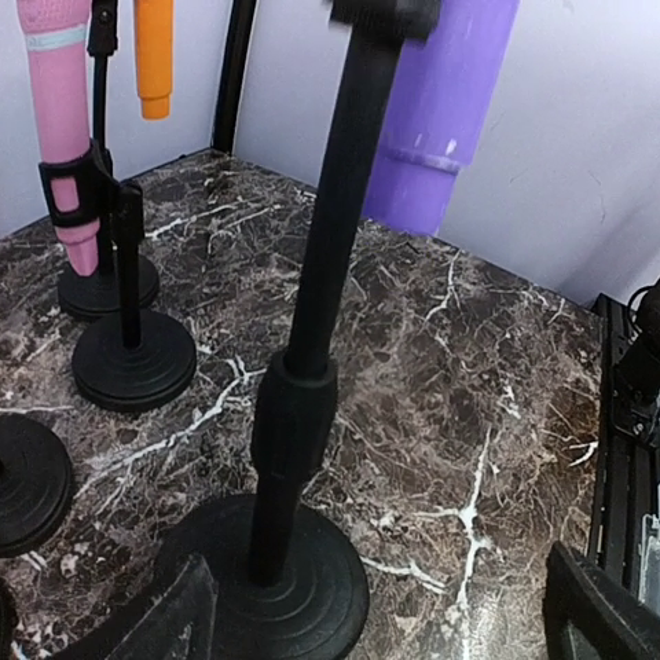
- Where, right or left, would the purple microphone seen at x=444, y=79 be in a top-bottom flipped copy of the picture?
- right
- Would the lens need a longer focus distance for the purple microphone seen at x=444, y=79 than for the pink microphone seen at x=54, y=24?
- no
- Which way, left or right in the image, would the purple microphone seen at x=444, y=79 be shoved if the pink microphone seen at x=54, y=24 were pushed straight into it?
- right
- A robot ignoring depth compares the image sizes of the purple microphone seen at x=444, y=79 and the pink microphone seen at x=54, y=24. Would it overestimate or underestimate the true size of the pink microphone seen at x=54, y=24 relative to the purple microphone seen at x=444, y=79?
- underestimate
